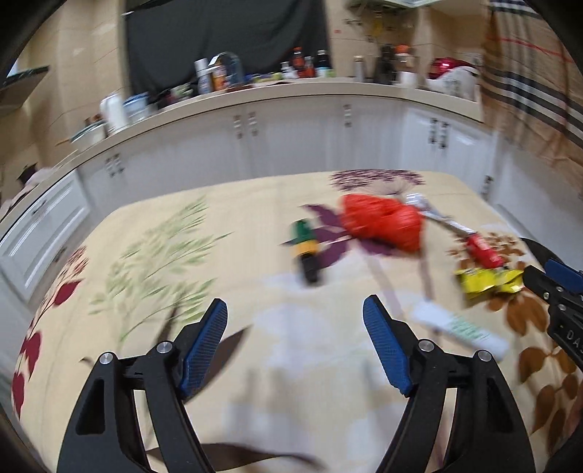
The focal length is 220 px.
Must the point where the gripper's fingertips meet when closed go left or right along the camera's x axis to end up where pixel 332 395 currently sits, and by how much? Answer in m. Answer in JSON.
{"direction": "right", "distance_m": 0.025}

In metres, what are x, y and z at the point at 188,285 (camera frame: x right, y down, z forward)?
(-0.108, 0.042, 0.207)

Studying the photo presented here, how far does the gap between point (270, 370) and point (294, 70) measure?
5.404 ft

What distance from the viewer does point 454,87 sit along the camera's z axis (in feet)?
1.95

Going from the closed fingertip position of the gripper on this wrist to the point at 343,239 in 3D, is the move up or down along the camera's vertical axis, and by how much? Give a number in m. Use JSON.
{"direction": "up", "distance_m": 0.040}

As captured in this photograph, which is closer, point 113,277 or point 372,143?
point 113,277

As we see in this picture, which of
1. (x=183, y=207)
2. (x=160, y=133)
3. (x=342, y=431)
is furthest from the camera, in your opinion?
(x=160, y=133)

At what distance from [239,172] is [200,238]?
87.5cm

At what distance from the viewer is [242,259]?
0.23 meters

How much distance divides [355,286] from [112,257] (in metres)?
0.34

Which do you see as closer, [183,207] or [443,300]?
[443,300]

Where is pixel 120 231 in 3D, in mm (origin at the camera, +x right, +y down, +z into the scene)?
(-315, -23, 313)

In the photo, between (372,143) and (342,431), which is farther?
(372,143)

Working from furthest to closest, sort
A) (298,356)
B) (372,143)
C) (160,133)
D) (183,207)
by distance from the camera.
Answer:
(372,143)
(160,133)
(183,207)
(298,356)

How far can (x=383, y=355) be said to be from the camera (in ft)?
0.29

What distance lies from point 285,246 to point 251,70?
1.52m

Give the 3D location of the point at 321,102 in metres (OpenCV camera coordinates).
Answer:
(0.120, -0.647, 0.865)

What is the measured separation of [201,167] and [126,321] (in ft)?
3.26

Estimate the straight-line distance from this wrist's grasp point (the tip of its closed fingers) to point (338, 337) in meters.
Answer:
0.06

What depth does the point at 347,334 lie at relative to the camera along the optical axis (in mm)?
158

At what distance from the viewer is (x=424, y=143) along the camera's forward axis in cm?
81.6

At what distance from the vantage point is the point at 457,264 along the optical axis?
0.631 feet

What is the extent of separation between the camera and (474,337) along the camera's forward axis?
0.392 ft

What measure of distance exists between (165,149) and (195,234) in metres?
0.93

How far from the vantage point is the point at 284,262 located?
222mm

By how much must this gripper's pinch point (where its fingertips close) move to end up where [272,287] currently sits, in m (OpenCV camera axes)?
(-0.020, 0.004, 0.069)

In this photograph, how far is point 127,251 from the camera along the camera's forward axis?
10.29 inches
